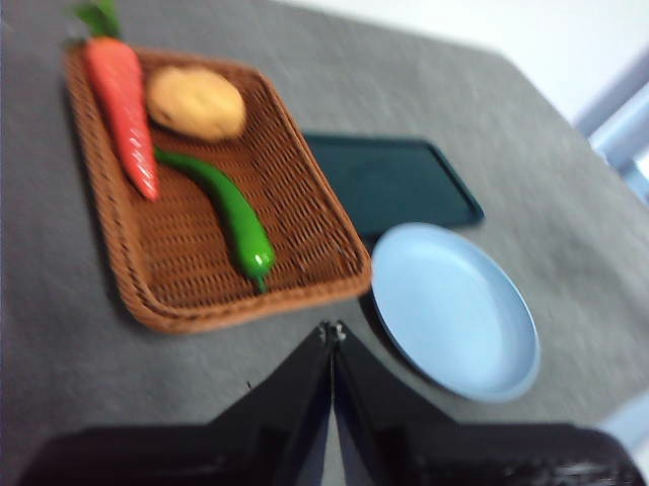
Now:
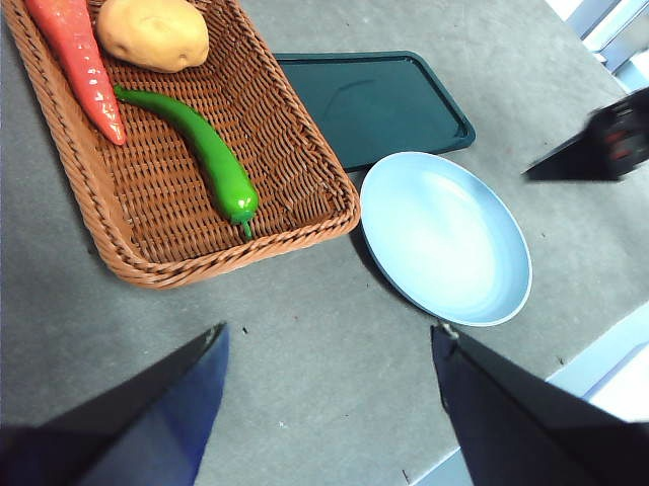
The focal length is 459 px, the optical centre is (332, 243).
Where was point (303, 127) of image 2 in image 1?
[323, 194]
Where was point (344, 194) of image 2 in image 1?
[357, 258]
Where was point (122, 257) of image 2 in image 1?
[141, 300]
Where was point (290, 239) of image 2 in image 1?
[301, 295]
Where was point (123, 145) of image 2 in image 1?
[153, 199]
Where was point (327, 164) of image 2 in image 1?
[342, 229]
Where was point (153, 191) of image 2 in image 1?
[176, 243]
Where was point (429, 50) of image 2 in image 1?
[443, 140]
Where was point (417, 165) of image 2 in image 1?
[426, 236]
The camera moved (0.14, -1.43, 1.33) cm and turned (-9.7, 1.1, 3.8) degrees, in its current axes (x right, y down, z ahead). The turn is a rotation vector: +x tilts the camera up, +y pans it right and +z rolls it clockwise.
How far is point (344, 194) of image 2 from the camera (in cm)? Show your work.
Match in image 1: (357, 258)
Lens distortion: small
With the camera's turn undone = (357, 258) rotated by (9.7, -1.1, -3.8) degrees = (347, 179)
Parallax in y = 179 − 194 = -15 px
Pixels from centre = 179 − 243 = -64 px
Depth = (focal length × move down − pixels from centre × move ahead) ÷ parallax = (459 × (-1.43) − (-64) × 1.33) ÷ (-15) = (-656.37 − (-85.12)) ÷ (-15) = -571.25 ÷ (-15) = 38.1 cm
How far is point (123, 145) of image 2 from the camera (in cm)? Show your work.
Match in image 1: (153, 199)
Lens distortion: small
With the camera's turn undone = (153, 199) rotated by (9.7, -1.1, -3.8) degrees = (132, 131)
Parallax in y = 131 − 145 = -14 px
Pixels from centre = 131 − 243 = -112 px
Depth = (focal length × move down − pixels from centre × move ahead) ÷ parallax = (459 × (-1.43) − (-112) × 1.33) ÷ (-14) = (-656.37 − (-148.96)) ÷ (-14) = -507.41 ÷ (-14) = 36.2 cm
